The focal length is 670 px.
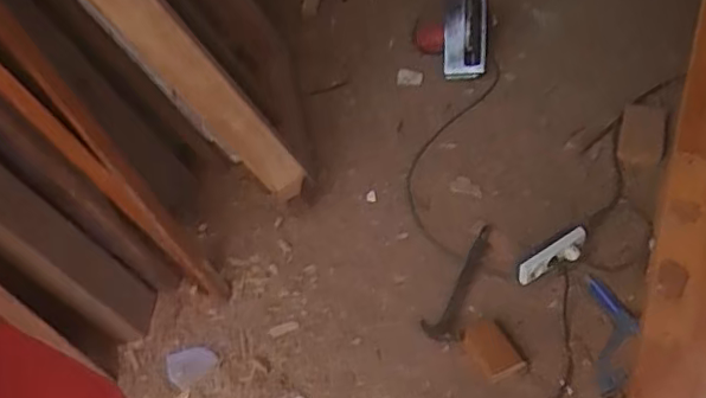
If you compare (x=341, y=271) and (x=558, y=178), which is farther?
(x=558, y=178)

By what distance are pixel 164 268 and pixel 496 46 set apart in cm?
155.8

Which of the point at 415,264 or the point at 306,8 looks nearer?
the point at 415,264

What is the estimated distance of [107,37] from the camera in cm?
137.3

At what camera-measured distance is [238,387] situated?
1412 mm

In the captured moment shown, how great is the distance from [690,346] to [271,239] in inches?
46.67

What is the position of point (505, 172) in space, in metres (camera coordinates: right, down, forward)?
(0.411, -0.072, 1.807)

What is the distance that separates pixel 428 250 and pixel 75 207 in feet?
2.674

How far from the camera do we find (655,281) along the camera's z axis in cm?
62.7

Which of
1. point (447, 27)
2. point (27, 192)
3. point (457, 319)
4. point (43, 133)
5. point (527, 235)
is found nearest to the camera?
point (43, 133)

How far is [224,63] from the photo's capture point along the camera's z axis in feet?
5.537

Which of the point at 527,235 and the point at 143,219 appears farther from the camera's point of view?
the point at 527,235

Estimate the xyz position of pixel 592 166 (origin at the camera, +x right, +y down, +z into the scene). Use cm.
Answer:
(64.8, -8.8, 180.8)

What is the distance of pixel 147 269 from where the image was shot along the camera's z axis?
151.2cm

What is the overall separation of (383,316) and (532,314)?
13.31 inches

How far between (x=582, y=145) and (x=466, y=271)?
0.586m

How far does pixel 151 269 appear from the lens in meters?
1.508

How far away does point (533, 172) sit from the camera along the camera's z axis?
5.930 feet

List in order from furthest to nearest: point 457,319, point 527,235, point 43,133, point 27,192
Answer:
point 527,235, point 457,319, point 27,192, point 43,133

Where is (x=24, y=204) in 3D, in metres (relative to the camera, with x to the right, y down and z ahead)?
(-0.678, 0.011, 1.380)

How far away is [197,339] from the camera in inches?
60.18

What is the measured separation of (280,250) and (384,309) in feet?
0.980

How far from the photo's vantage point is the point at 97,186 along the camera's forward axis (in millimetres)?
1296
